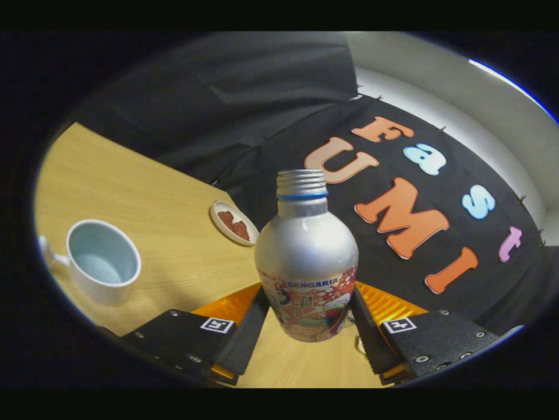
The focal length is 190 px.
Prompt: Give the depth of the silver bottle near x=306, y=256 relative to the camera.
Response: 93 mm

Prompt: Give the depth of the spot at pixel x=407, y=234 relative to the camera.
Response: 666 mm

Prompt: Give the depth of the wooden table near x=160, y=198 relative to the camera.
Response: 370 mm

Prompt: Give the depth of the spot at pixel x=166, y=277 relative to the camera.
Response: 232 mm

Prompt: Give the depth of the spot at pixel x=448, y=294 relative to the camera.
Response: 509 mm

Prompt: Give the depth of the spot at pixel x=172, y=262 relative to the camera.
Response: 270 mm

